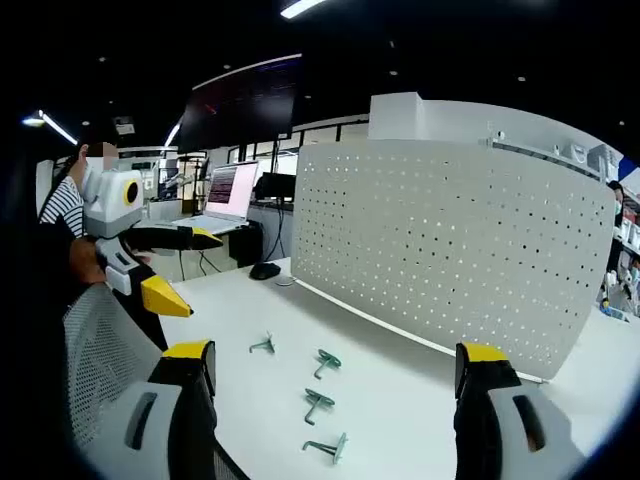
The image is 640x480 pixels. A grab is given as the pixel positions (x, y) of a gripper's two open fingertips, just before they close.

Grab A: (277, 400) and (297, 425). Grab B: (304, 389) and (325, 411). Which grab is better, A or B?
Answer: B

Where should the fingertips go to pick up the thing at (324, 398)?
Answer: [[297, 384], [336, 418]]

